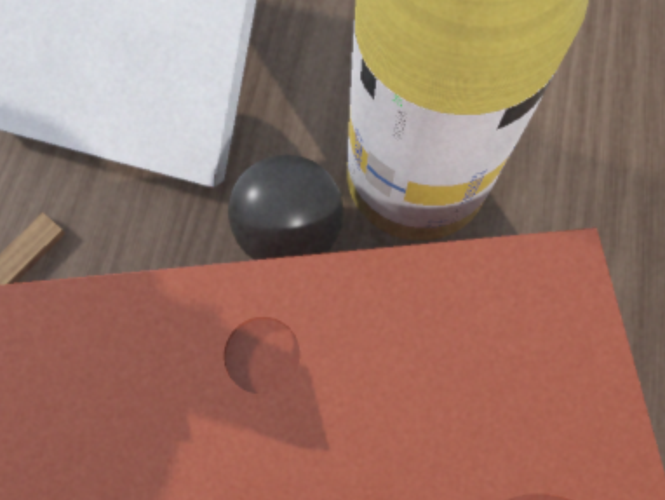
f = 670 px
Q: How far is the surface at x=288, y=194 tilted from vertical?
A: 83°
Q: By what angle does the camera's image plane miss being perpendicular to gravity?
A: 18°
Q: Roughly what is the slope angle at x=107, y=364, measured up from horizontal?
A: 0°
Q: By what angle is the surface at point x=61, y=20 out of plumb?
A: 52°
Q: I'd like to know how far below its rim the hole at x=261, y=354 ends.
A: 4 mm
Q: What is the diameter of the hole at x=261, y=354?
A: 23 mm
